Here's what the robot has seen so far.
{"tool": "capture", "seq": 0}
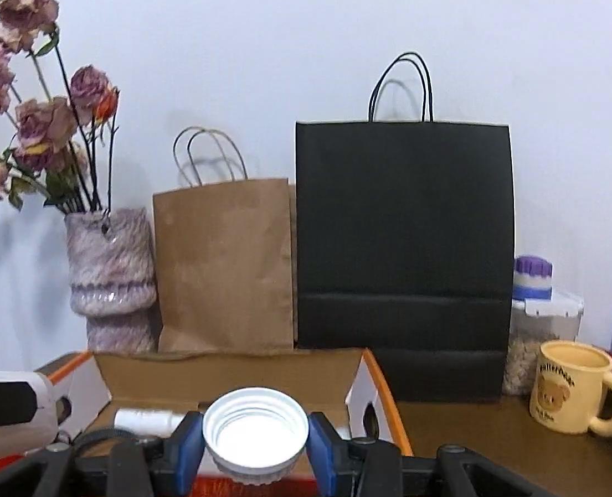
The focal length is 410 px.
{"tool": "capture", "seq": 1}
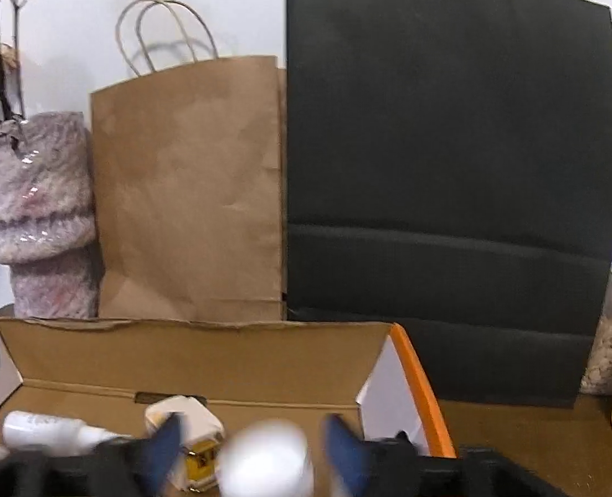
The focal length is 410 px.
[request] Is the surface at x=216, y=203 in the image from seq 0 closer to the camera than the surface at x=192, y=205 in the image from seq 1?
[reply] no
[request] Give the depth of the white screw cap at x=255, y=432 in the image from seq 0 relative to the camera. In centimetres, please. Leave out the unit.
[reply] 12.4
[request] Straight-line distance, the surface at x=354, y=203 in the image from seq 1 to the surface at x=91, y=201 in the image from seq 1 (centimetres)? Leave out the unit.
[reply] 27.6
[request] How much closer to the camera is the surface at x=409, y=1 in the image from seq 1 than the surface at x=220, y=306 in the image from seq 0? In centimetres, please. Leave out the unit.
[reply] 28.7
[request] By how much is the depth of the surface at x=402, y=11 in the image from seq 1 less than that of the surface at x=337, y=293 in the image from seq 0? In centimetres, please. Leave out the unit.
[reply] 21.8
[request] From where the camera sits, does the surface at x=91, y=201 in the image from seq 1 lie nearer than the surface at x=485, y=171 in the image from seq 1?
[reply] no
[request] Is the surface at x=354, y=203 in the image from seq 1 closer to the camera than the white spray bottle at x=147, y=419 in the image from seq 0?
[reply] yes
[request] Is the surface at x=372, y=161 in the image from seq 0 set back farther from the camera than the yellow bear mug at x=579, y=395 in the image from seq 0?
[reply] yes
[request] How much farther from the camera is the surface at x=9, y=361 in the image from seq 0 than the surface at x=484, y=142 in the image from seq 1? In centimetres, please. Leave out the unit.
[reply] 44.9
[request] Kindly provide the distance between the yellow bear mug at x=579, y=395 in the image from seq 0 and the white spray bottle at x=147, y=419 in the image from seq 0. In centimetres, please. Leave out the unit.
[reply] 45.0
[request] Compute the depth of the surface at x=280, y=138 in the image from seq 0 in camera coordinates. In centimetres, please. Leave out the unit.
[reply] 57.5
